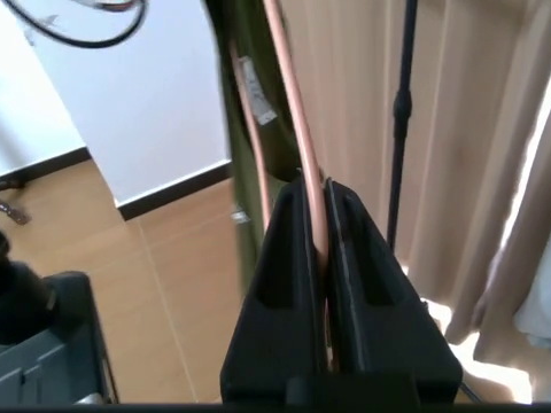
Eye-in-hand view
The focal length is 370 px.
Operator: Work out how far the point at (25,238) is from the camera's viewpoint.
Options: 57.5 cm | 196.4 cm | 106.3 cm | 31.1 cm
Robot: 196.4 cm
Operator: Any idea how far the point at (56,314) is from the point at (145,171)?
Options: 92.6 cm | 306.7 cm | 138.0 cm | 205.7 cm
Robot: 138.0 cm
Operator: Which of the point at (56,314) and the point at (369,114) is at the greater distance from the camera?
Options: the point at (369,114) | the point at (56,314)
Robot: the point at (369,114)
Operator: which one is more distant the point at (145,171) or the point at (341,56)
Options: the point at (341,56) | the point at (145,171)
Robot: the point at (145,171)
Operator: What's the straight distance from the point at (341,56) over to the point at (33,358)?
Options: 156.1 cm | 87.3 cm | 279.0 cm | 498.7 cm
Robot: 87.3 cm
